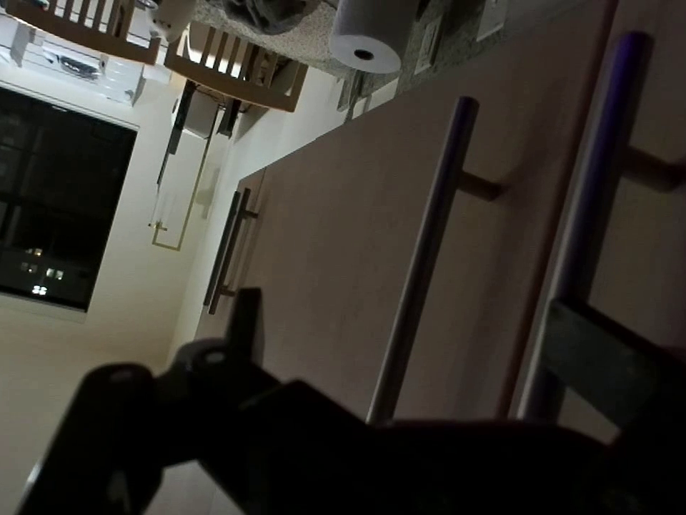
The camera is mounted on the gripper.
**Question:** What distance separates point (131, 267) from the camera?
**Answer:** Depth: 176.0 in.

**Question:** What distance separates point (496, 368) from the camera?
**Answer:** Depth: 8.9 in.

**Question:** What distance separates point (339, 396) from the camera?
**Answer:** Depth: 14.0 in.

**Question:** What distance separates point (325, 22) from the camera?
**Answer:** Depth: 51.8 in.

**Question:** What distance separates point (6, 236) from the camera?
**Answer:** Depth: 170.3 in.

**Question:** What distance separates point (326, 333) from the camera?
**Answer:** Depth: 16.1 in.

